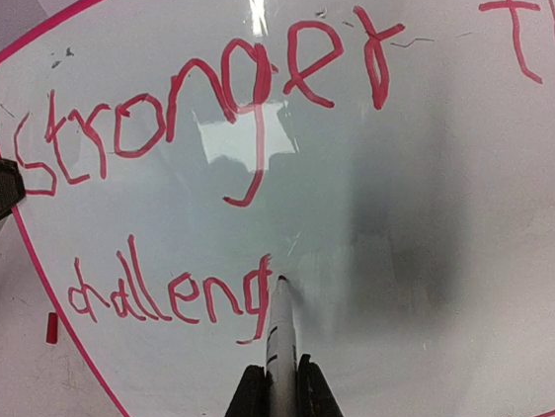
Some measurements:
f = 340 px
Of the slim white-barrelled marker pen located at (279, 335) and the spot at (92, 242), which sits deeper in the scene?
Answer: the spot at (92, 242)
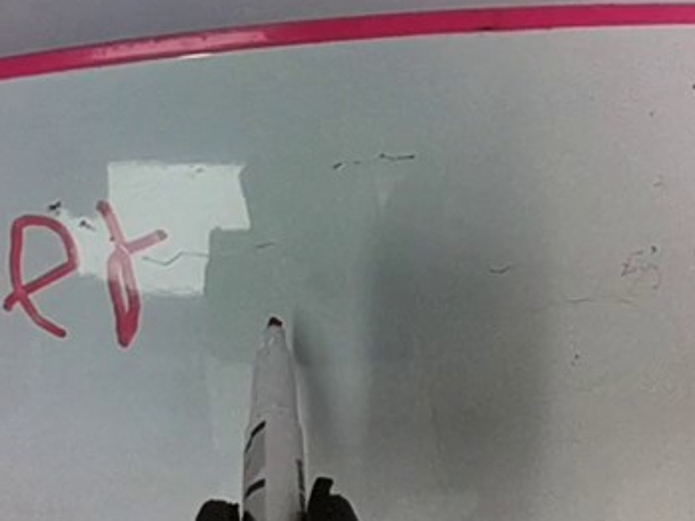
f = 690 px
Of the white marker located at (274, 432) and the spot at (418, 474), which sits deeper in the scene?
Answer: the spot at (418, 474)
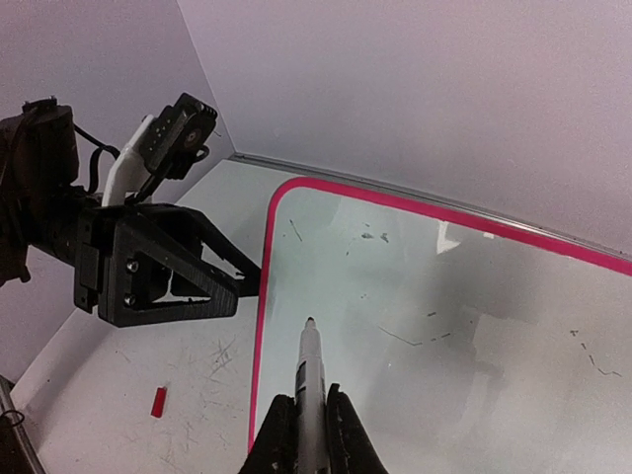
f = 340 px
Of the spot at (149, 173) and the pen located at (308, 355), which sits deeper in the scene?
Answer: the spot at (149, 173)
